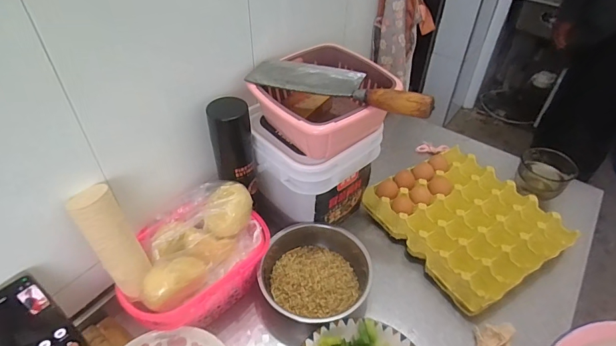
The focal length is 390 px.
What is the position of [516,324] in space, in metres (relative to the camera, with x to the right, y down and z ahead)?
(0.344, 0.249, 0.638)

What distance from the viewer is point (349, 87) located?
588 mm

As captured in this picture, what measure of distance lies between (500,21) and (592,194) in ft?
5.296

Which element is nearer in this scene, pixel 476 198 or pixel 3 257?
pixel 3 257

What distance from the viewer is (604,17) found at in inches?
48.01

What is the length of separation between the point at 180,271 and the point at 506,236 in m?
0.570

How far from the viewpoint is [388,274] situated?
0.698 m

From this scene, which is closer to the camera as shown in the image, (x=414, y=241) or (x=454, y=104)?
(x=414, y=241)

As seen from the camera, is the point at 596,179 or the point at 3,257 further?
the point at 596,179

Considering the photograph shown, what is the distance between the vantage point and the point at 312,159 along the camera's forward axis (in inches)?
24.03

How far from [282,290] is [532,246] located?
0.463 meters

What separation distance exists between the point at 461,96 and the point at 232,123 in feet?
7.434

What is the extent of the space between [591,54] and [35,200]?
163.5cm

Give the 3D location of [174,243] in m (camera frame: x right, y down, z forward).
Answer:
(-0.202, 0.106, 0.582)

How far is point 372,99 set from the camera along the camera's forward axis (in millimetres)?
561

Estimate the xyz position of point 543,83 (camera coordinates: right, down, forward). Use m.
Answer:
(1.367, -0.522, 2.246)

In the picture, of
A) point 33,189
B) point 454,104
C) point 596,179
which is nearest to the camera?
point 33,189

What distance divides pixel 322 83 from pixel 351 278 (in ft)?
1.081

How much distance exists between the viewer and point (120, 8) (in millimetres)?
646

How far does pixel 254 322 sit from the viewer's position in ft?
2.050

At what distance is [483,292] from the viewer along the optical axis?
625mm

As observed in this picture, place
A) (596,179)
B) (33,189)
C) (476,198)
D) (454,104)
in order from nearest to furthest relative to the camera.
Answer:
(33,189) → (476,198) → (596,179) → (454,104)

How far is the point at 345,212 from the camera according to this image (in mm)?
755
